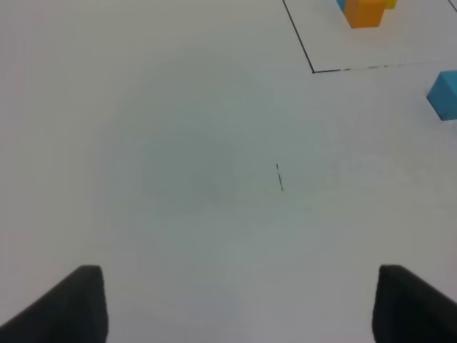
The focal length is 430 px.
Which way, and how far, should the hand shift sideways to be centered on the blue cube at pixel <441, 96>?
(1) 9.2 inches to the left
(2) 9.2 inches to the right
Answer: (2) 9.2 inches to the right
Let me know the depth of the blue cube at pixel <441, 96>.
(1) 19.3 inches
(2) 31.9 inches
Answer: (1) 19.3 inches
